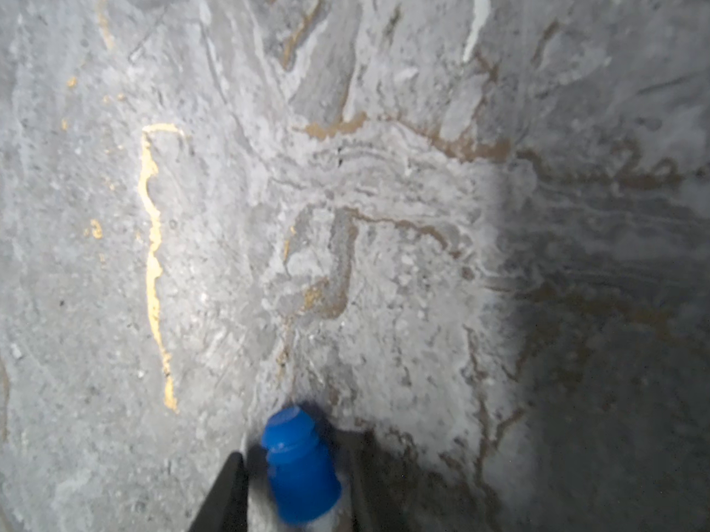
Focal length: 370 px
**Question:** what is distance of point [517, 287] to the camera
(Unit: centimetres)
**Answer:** 9.2 centimeters.

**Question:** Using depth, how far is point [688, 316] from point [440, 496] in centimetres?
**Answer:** 7.0 centimeters.

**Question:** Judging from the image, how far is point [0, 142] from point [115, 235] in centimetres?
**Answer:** 3.6 centimeters.

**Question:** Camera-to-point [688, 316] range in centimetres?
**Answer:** 9.5 centimeters.

